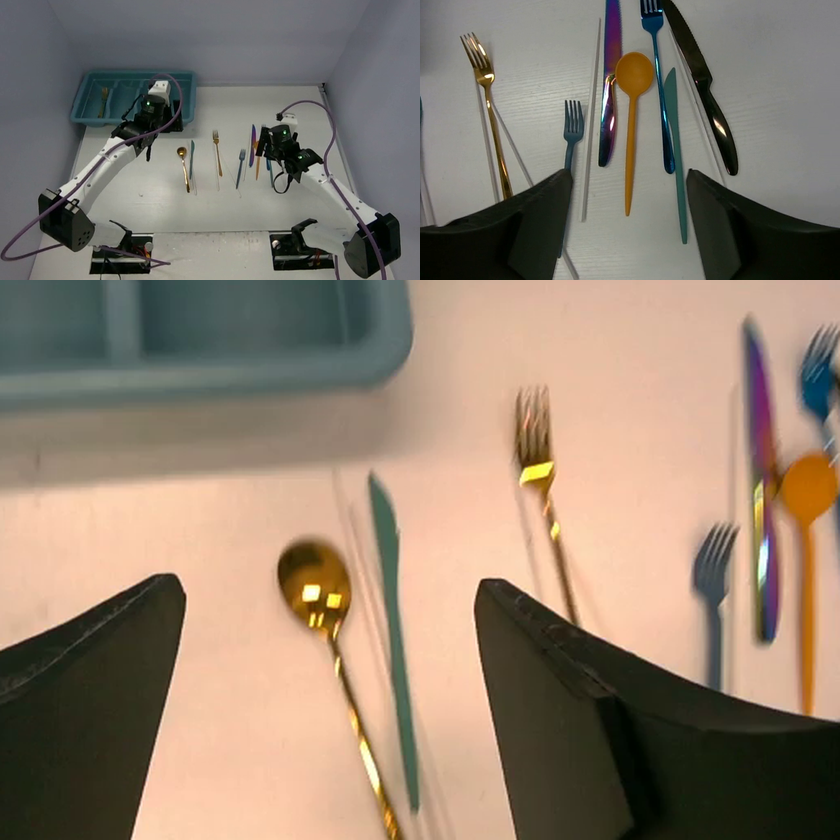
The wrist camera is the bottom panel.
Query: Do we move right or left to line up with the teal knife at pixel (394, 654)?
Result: Looks like right.
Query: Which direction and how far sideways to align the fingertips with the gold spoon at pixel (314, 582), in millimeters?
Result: About 16 mm left.
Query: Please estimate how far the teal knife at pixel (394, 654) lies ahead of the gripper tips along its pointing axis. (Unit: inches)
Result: Roughly 3.5 in.
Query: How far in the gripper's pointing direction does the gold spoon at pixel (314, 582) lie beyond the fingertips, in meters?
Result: Looks like 0.116 m.
